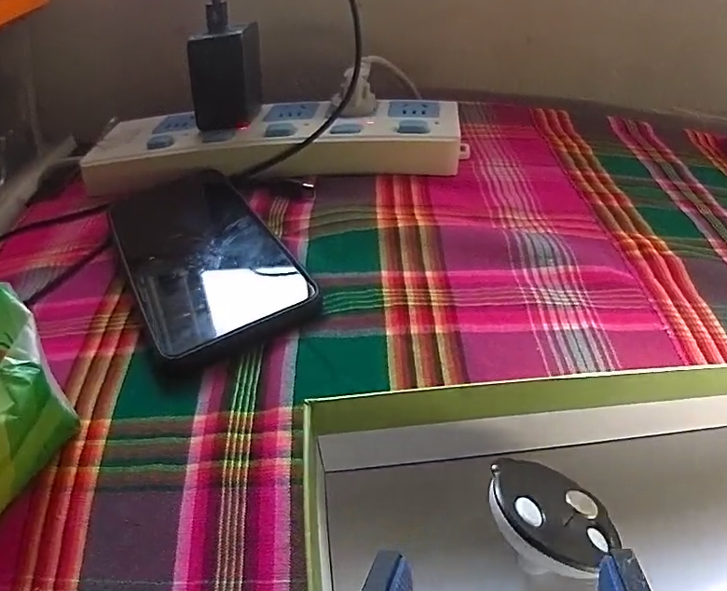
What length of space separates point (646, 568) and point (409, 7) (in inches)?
17.51

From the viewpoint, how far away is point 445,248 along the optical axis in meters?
0.281

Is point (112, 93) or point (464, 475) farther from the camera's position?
point (112, 93)

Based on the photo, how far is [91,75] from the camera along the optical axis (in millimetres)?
452

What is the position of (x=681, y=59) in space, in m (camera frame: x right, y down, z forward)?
(0.271, -0.235, 0.442)

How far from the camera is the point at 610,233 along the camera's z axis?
0.984ft

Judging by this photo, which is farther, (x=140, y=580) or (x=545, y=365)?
(x=545, y=365)

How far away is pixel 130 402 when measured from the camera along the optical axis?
8.48 inches

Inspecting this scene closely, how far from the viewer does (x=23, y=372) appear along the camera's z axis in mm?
180

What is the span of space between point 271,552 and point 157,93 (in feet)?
1.421

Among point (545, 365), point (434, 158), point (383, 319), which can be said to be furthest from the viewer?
point (434, 158)

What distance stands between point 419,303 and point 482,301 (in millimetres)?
28

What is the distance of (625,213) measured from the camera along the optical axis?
32.1 centimetres

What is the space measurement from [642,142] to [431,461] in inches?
14.20

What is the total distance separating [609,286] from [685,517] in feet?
0.421

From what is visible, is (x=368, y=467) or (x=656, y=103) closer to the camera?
(x=368, y=467)

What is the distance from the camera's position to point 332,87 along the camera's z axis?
1.580 ft

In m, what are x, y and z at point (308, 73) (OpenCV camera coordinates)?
(-0.056, -0.193, 0.474)

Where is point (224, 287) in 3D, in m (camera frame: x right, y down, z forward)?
(-0.063, -0.005, 0.254)

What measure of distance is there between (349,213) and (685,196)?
22.6cm

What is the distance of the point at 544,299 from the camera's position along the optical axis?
249 millimetres

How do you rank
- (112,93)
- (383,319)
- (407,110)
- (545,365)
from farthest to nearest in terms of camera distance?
(112,93), (407,110), (383,319), (545,365)

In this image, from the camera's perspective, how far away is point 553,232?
298 millimetres
